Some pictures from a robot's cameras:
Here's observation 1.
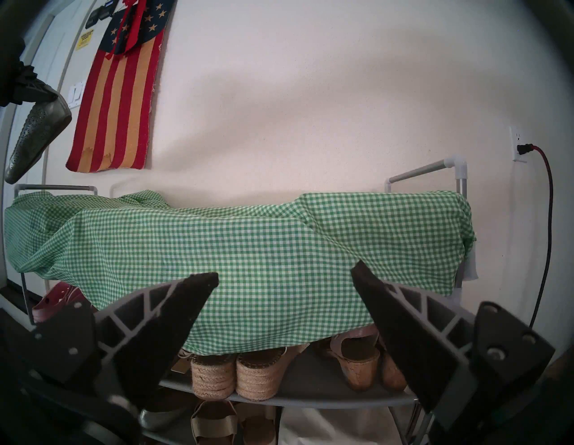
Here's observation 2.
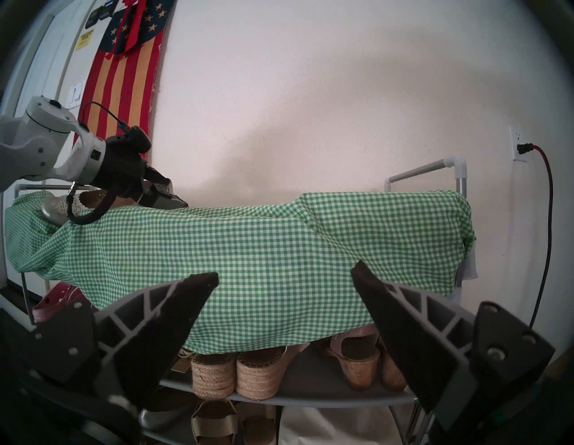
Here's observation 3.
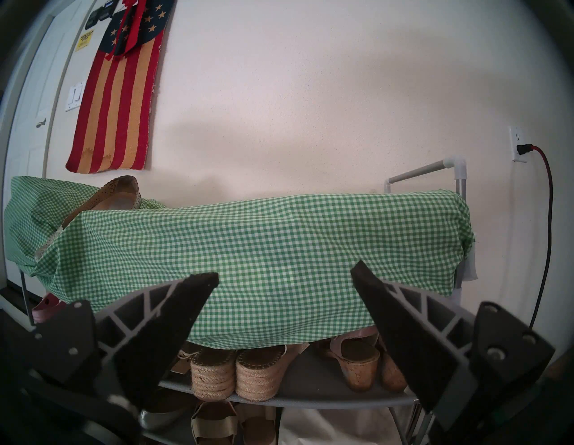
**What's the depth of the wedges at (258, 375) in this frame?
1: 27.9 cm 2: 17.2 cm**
1

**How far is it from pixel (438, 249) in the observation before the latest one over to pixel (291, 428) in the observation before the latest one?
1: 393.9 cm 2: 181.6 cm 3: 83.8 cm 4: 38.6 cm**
4

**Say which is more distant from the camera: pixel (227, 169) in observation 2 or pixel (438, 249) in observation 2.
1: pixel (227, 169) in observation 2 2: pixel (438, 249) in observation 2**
1

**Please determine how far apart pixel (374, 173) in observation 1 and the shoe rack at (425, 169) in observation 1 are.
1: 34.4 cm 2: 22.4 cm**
2

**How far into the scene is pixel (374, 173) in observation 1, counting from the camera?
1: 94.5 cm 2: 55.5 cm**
2

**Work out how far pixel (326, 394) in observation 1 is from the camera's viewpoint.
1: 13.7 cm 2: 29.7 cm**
2

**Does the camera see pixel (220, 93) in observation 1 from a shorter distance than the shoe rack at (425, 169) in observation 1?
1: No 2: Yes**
1

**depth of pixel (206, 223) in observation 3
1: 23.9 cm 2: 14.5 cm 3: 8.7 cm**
1

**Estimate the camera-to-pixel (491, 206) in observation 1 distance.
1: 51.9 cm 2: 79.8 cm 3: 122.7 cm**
1

